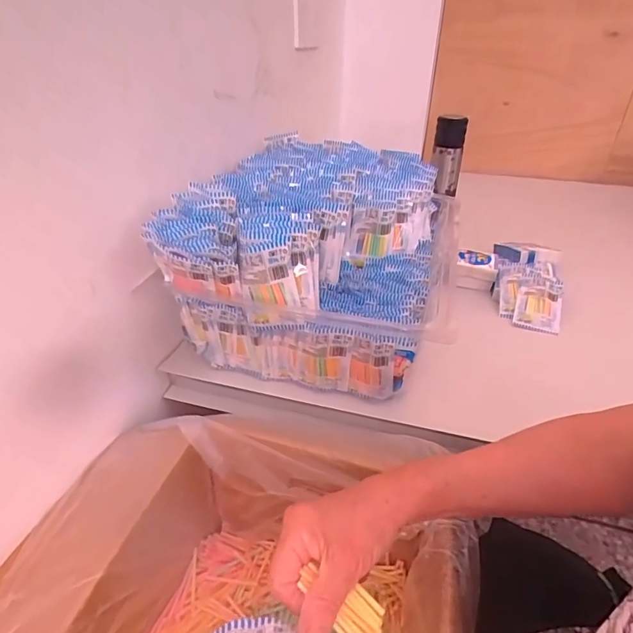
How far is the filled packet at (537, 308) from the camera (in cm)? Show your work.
Opposite edges: (540, 275), (540, 332)
Physical span ≈ 8.8 cm
Span in pixels = 332 - 275 = 57 px
Focal length ≈ 440 px
Distance = focal length · physical span / span in pixels = 440 · 8.8 / 57 = 67.9 cm
